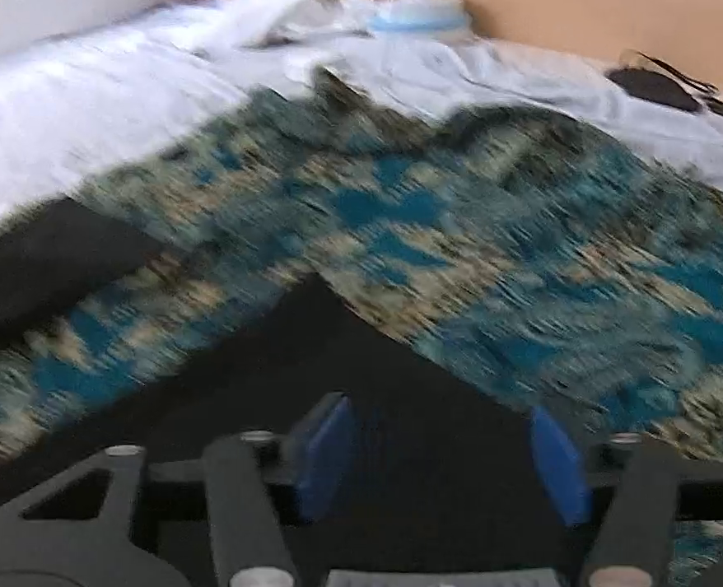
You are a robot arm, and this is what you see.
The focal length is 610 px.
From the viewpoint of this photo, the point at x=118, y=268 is 14.9 inches away.
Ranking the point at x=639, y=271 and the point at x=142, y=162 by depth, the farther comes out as the point at x=142, y=162.
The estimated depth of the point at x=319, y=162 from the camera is 18.2 inches.
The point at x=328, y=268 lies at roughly 14.0 inches from the camera.
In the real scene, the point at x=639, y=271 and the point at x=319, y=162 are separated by 10.1 inches, point to point.
